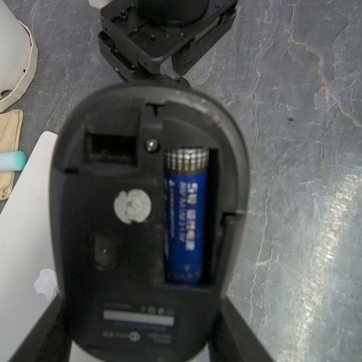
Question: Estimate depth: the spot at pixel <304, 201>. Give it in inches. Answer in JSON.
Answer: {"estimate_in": 10.1}

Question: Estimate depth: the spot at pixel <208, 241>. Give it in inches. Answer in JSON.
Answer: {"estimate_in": 2.9}

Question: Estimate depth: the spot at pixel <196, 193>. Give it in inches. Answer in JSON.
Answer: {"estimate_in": 2.7}

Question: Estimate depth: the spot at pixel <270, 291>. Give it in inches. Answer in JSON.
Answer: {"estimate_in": 9.5}

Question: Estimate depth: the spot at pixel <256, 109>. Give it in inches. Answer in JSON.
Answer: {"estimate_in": 11.1}

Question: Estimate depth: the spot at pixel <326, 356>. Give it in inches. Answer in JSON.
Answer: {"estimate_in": 8.9}

